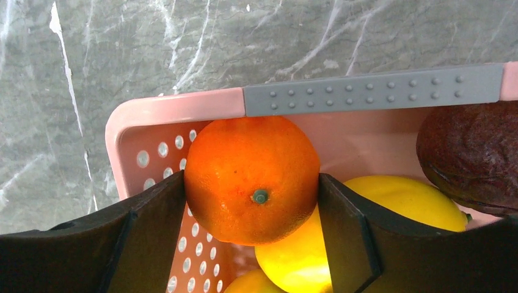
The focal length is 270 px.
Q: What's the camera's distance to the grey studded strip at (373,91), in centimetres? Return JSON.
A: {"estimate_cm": 8.4}
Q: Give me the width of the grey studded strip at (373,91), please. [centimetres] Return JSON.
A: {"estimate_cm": 1.1}
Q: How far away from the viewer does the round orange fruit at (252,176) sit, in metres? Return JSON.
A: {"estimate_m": 0.115}
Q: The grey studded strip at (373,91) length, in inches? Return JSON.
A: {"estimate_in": 3.1}
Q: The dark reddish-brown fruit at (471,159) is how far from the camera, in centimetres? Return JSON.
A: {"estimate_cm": 11.3}
